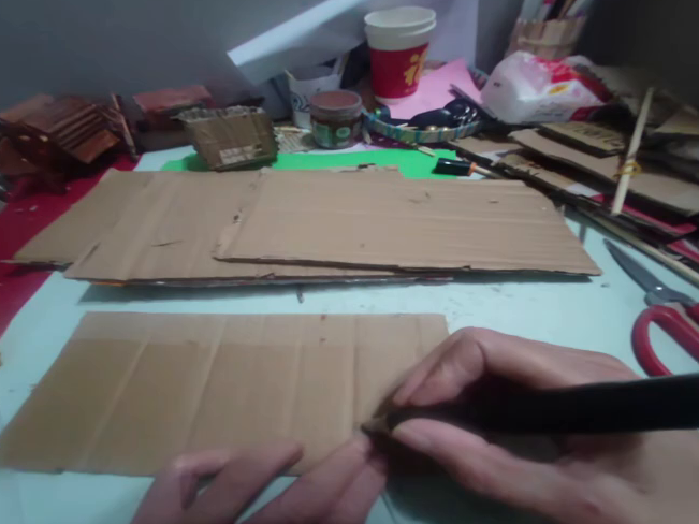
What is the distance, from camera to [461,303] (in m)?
0.227

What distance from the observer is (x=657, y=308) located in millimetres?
204

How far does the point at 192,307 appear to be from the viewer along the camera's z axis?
0.233 meters

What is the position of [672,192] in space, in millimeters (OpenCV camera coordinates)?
(234, -65, 258)

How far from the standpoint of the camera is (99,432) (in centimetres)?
15.6

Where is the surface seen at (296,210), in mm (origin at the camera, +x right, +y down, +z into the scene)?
(-43, -53, 281)

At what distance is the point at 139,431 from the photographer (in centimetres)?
15.7

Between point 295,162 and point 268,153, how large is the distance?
0.105 feet

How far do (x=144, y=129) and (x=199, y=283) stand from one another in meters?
0.369

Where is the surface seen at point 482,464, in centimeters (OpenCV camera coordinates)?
(4.2, 8.4, 9.3)

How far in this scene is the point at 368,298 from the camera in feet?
0.767

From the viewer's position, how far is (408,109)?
450 mm

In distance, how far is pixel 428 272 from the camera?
231 millimetres

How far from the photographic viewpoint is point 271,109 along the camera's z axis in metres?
0.503

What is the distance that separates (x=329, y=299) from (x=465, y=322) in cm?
9.4

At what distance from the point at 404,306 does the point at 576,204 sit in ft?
0.685
